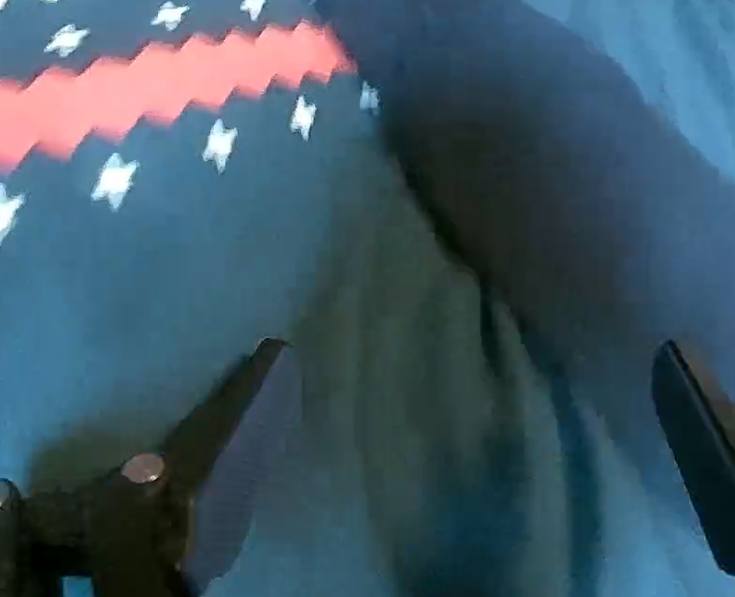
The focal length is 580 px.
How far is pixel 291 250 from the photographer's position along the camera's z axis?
0.159m

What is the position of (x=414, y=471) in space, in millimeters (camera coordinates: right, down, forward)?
(11, 45, 145)

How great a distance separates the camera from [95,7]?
0.162m

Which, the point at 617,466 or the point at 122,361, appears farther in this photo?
the point at 617,466

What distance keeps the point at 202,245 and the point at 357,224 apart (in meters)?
0.049

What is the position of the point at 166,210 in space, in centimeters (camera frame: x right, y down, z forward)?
(-5.4, -2.2, 14.6)

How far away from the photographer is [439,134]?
0.195m

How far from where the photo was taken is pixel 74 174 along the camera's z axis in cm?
13.8

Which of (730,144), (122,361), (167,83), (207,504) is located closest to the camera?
(207,504)

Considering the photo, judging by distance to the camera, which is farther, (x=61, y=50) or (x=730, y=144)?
(x=730, y=144)

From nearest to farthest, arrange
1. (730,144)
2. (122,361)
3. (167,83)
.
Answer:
(122,361) < (167,83) < (730,144)

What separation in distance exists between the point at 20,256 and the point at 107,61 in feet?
0.231

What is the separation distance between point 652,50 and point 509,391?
0.285 m

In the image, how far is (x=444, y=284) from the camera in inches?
7.01

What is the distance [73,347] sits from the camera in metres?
0.121

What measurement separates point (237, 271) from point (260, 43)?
90mm

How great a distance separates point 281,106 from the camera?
179mm

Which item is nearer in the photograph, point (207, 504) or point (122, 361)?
point (207, 504)

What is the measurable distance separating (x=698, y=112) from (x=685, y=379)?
0.299 metres

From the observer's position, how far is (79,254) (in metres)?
0.130

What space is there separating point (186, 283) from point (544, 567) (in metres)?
0.121

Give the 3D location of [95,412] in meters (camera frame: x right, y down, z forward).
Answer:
(-0.061, 0.026, 0.117)

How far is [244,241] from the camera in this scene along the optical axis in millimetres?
153
